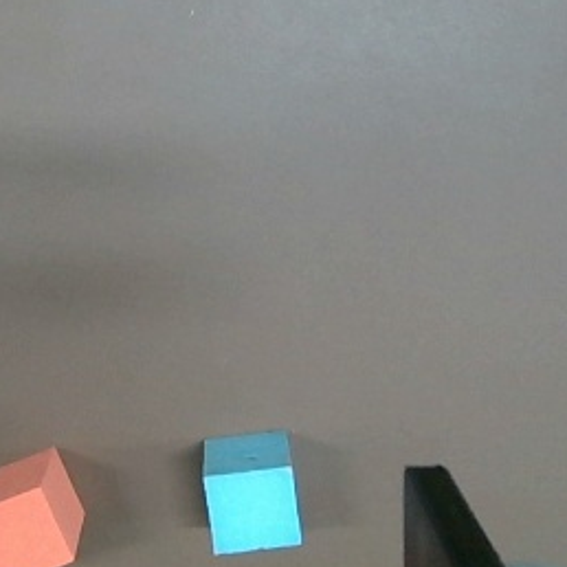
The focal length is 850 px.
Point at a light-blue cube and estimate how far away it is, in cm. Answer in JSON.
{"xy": [251, 488], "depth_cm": 57.7}
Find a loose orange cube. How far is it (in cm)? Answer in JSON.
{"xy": [25, 515], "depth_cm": 57.3}
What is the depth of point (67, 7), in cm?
58.9
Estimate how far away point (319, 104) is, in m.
0.60
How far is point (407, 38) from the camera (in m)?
0.59
